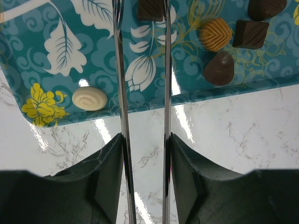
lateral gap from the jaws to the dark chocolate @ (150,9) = 5 millimetres to the right.
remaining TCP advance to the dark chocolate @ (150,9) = 105 millimetres.
